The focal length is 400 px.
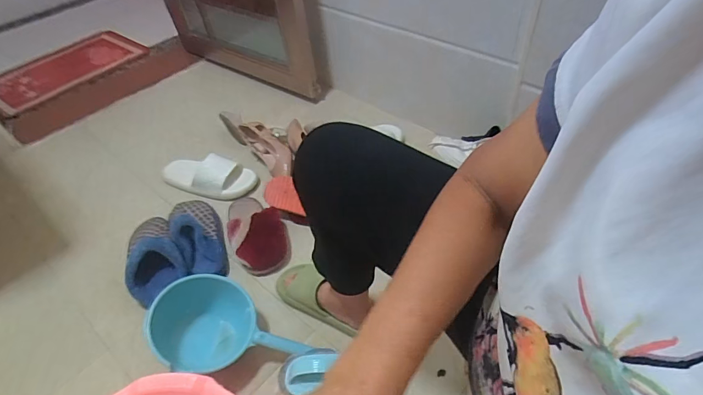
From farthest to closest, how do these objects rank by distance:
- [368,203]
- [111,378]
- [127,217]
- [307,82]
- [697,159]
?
[307,82] → [127,217] → [111,378] → [368,203] → [697,159]

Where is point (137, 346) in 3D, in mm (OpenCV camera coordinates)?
(-443, 310, 841)

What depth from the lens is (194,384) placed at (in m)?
0.611

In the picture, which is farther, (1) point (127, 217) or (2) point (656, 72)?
(1) point (127, 217)

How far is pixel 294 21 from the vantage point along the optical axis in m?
1.297

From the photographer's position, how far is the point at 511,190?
30.0 centimetres

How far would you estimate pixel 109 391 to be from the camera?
792 mm

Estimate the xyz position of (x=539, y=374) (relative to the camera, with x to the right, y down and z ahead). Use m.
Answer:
(0.115, 0.109, 0.236)

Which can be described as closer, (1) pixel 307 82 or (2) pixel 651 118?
(2) pixel 651 118

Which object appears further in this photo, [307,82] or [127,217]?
[307,82]

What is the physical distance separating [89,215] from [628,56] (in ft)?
4.077

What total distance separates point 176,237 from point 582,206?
0.906 meters

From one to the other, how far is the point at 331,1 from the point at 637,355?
4.016 feet

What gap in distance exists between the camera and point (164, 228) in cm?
98.2

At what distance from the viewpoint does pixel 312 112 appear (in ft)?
4.564

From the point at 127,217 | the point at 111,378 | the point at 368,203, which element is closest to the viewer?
the point at 368,203

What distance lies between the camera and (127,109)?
4.927ft

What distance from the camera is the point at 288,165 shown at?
1.131 m

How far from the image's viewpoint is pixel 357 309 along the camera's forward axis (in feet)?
2.435

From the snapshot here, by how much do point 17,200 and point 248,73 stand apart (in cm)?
81.9

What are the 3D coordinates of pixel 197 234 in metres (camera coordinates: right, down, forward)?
(-0.368, 0.089, 0.972)

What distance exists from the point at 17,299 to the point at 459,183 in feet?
3.570

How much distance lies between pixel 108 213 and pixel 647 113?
3.968 feet
